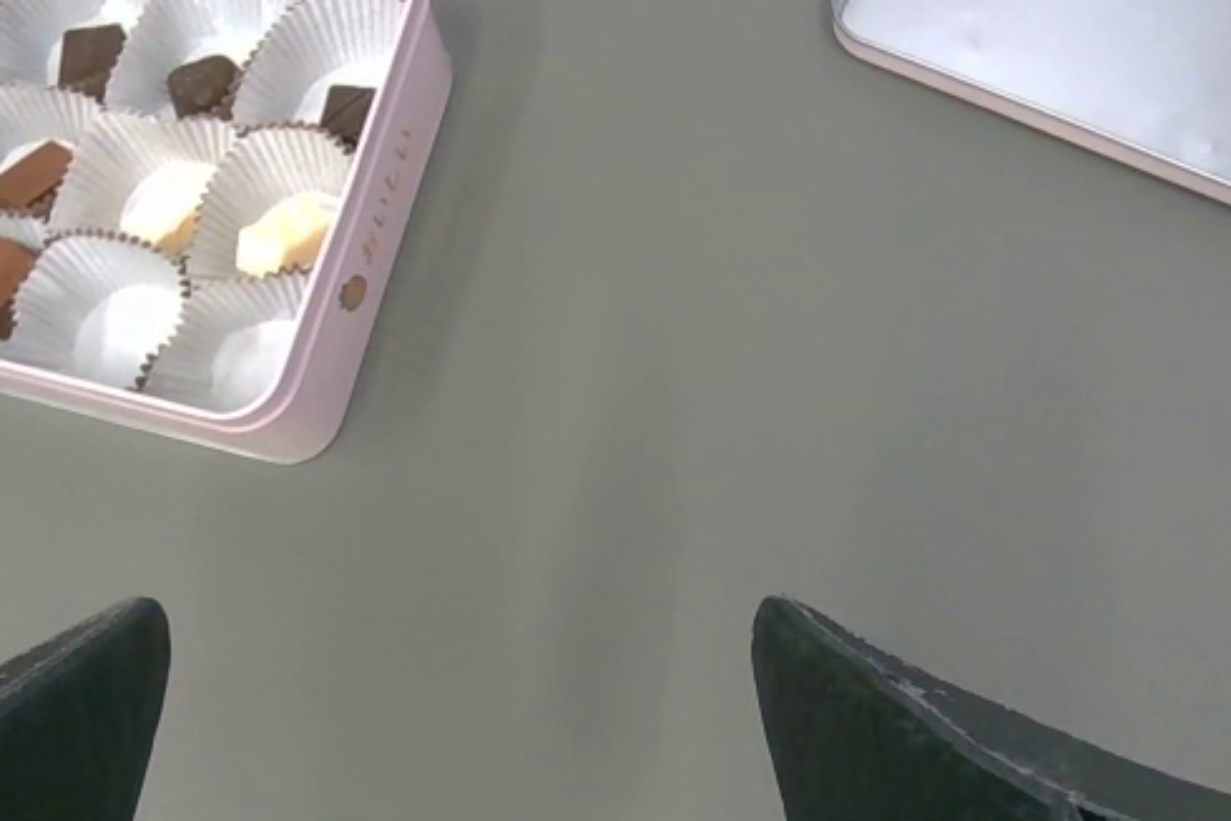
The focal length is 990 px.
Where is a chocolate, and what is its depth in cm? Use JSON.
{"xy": [199, 81], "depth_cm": 38.2}
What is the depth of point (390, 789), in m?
0.33
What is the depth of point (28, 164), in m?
0.38
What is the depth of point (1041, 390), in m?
0.32
